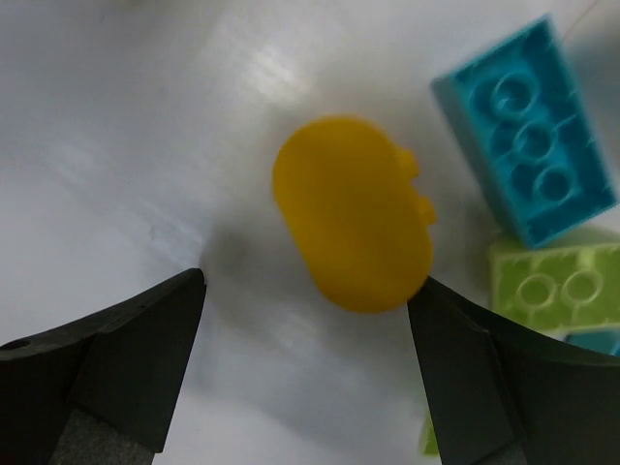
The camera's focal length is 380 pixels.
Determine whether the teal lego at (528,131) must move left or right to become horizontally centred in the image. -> left
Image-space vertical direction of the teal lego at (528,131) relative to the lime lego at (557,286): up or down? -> up
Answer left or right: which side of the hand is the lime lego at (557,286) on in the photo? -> right
